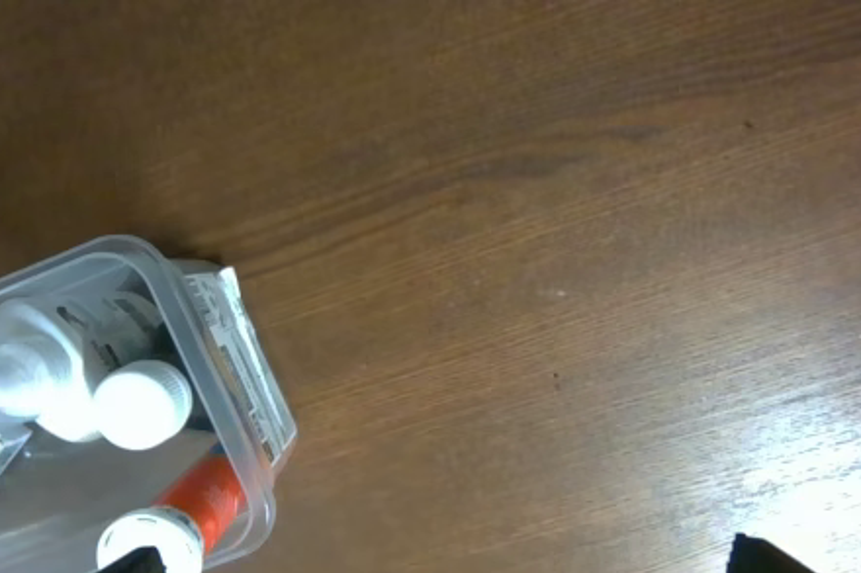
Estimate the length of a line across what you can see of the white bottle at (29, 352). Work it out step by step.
Physical size: about 4.6 cm
Edges: (29, 300), (29, 419)
Size in pixels = 419 - 300 = 119 px
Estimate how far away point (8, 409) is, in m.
0.225
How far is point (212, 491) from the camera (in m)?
0.247
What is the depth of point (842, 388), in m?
0.322
